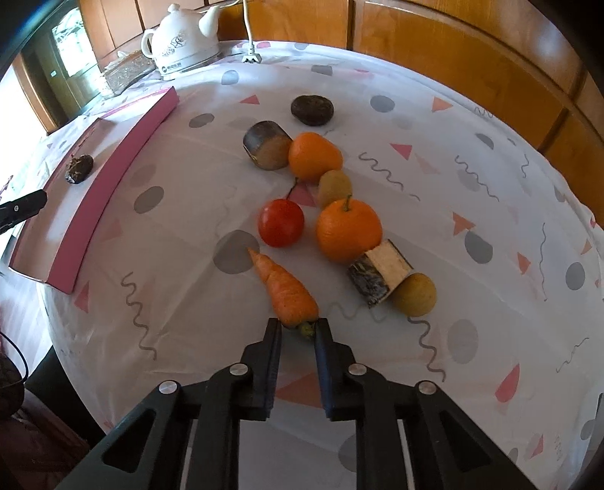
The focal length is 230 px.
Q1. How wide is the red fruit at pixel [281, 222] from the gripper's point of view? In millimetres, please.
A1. ~28 millimetres

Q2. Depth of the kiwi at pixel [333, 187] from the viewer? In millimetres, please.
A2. ~143 millimetres

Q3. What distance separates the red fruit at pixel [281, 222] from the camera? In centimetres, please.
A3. ~13.3 centimetres

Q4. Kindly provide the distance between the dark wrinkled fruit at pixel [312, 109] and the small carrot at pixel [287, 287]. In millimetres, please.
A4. ~181 millimetres

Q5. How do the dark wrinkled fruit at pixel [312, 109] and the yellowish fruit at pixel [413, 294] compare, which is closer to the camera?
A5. the yellowish fruit

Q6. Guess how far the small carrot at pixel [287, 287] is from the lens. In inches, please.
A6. ~4.8 inches

